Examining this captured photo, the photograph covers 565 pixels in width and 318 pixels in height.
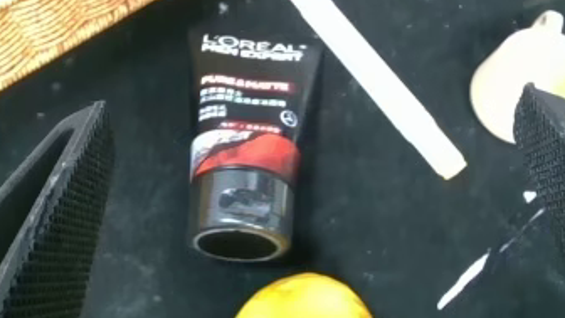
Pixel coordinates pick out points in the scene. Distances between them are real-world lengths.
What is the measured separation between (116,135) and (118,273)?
0.233 feet

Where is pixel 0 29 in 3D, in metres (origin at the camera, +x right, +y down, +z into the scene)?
(-0.129, -0.059, 0.242)

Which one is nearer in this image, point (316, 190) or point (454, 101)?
point (316, 190)

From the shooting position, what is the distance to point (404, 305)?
0.278m

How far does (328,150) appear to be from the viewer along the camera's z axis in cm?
29.6

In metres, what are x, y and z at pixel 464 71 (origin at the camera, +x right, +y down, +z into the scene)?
(0.108, -0.052, 0.320)

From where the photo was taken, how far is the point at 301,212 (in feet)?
0.935

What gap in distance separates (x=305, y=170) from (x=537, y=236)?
0.130 meters

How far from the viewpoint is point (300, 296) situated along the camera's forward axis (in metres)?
0.228

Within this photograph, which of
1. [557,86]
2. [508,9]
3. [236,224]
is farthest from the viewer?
[508,9]

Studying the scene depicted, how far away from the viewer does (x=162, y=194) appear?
27.8 centimetres

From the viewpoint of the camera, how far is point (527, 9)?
0.336 metres

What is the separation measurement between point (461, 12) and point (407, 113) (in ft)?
0.261

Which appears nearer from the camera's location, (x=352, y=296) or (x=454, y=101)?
(x=352, y=296)

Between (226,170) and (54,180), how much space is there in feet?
0.487

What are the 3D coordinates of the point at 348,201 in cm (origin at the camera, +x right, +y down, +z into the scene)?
(3.5, 2.2, 29.0)

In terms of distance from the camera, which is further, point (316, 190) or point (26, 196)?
point (316, 190)

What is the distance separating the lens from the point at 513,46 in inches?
11.34

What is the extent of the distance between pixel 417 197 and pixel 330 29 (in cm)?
10.8

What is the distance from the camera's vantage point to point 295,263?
0.278 metres

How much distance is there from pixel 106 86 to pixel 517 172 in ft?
0.760

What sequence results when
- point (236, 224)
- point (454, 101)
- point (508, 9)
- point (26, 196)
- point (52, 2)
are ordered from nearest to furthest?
point (26, 196) → point (236, 224) → point (52, 2) → point (454, 101) → point (508, 9)

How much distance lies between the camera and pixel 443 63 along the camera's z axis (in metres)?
0.320
